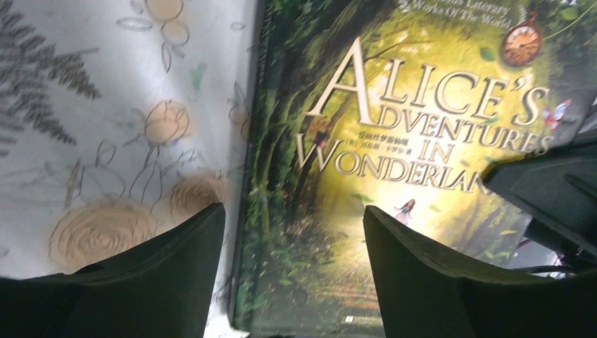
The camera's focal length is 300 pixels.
Query: What's the sideways correction so the jaws line up with the cover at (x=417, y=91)?
Result: 2.2 inches to the right.
Query: How deep is the cover relative to the fingertips, in the gripper's pointing direction?
Result: About 1.3 inches.
